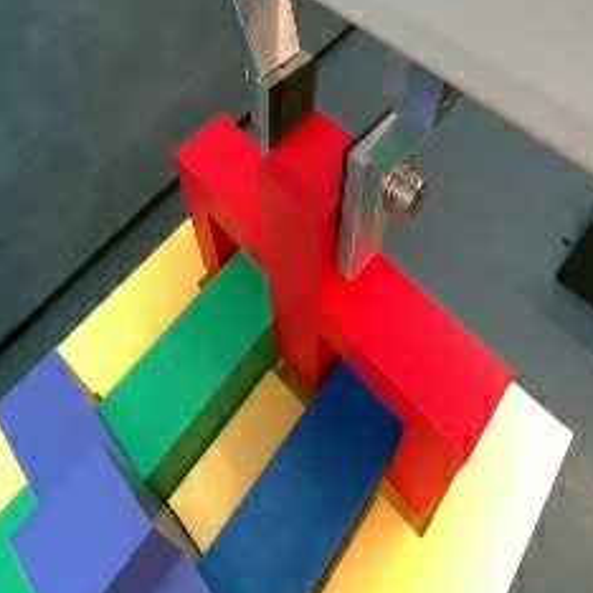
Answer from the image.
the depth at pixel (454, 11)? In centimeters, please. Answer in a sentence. Pixel (454, 11) is at a depth of 6.2 cm.
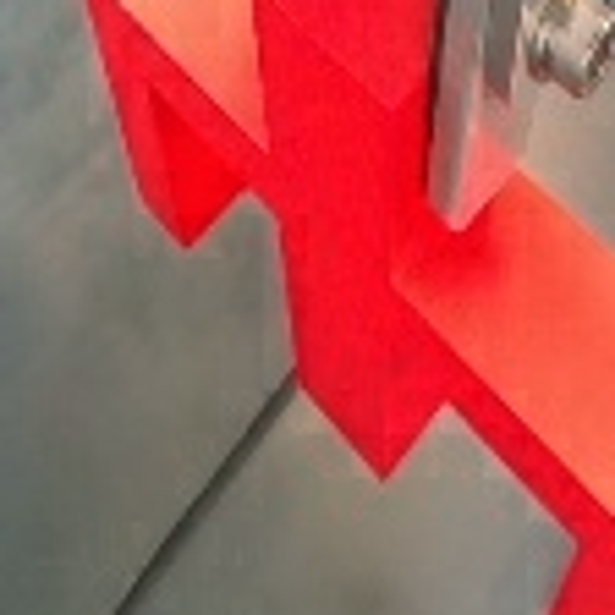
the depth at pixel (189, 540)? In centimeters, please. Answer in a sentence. Pixel (189, 540) is at a depth of 39.1 cm.
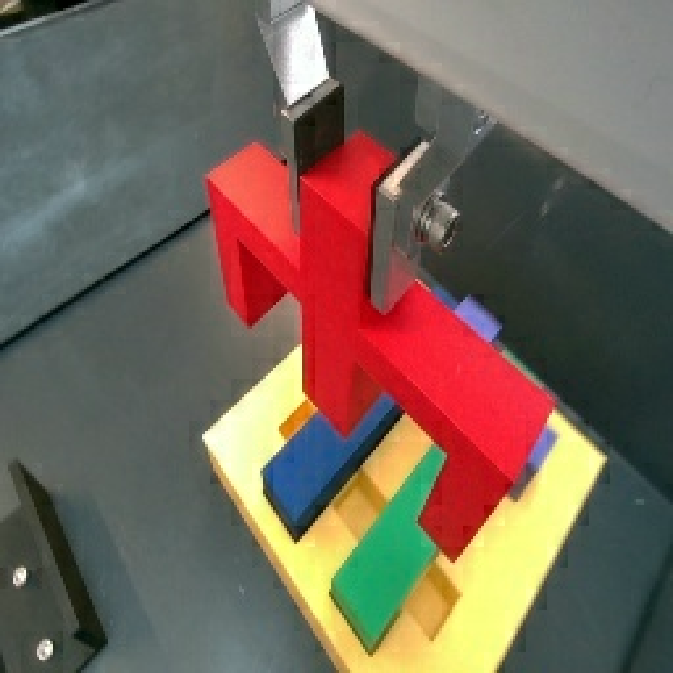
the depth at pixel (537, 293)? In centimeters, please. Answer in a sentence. Pixel (537, 293) is at a depth of 40.4 cm.
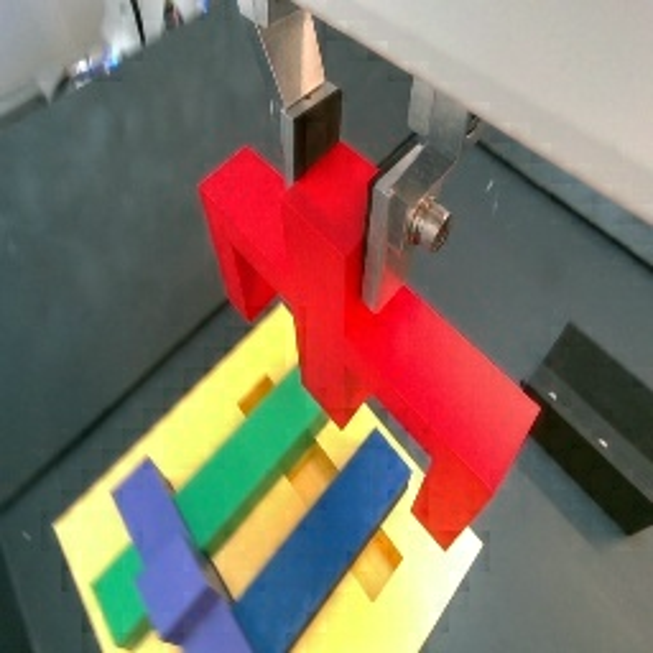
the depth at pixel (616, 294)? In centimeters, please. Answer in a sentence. Pixel (616, 294) is at a depth of 44.2 cm.
